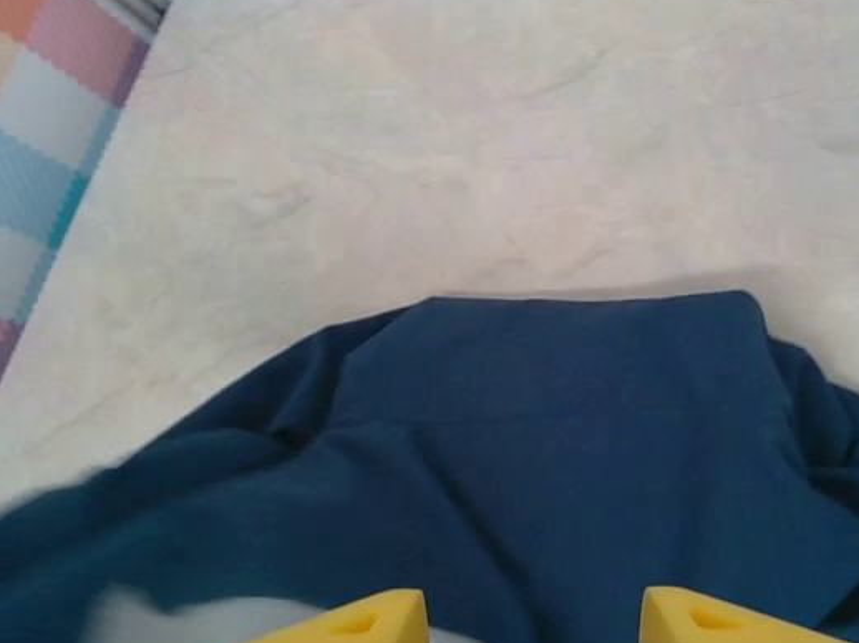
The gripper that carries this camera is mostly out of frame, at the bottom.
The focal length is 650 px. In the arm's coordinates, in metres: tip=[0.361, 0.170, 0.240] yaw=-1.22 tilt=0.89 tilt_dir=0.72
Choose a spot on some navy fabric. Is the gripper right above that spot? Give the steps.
Navy fabric: at (534, 461)
Where the gripper would land: (736, 616)
Offset right in the image ~ -0.085 m
Offset up in the image ~ 0.073 m
Image right, in the arm's axes = (cos(yaw), sin(yaw)) = (cos(-1.22), sin(-1.22)) = (0.344, -0.939)
Image up, in the arm's axes = (-sin(yaw), cos(yaw)) = (0.939, 0.344)
Move = offset right * image right + offset up * image up = -0.085 * (0.344, -0.939) + 0.073 * (0.939, 0.344) = (0.039, 0.105) m
Goal = tip + move = (0.361, 0.170) + (0.039, 0.105) = (0.400, 0.275) m
Distance to move = sqrt(0.039**2 + 0.105**2) = 0.112 m
Lined up (within 0.02 m)? 0.112 >= 0.02, so no
